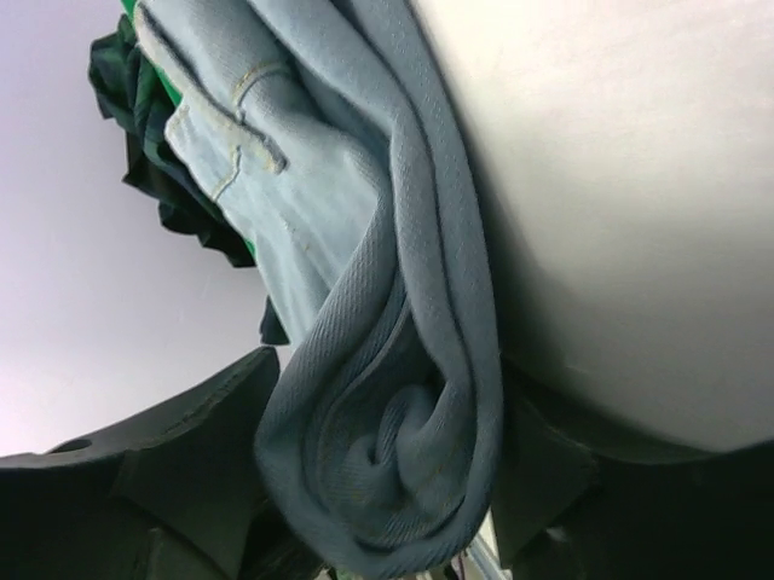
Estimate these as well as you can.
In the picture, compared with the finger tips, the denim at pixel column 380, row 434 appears lower.
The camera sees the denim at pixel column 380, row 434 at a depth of 112 mm.
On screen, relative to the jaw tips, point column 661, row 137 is higher.
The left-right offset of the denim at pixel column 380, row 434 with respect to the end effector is 4 mm to the right.
